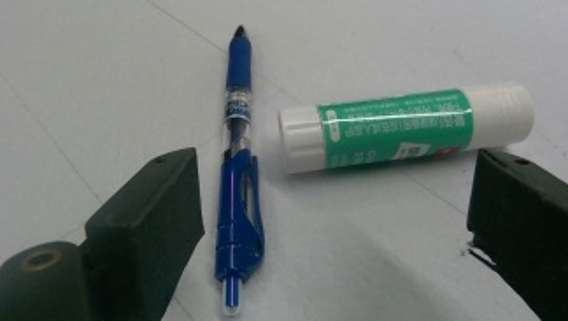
which is deeper the surface at x=546, y=188 or the surface at x=235, y=286
The surface at x=235, y=286
distance from camera to the blue pen seen at x=237, y=172? (in centimeters)
~14.4 centimetres
distance camera the green-and-white glue stick seen at x=404, y=127
(in centimeters)
~13.8 centimetres
What's the distance from my viewpoint to the surface at x=486, y=292? (in centimeters)
~12.3 centimetres
What margin of depth does the surface at x=463, y=265 have over the surface at x=48, y=271? (in centimeters)
~6.7 centimetres
Of the two, the surface at x=489, y=25 and the surface at x=309, y=300, which one is farther back?
The surface at x=489, y=25
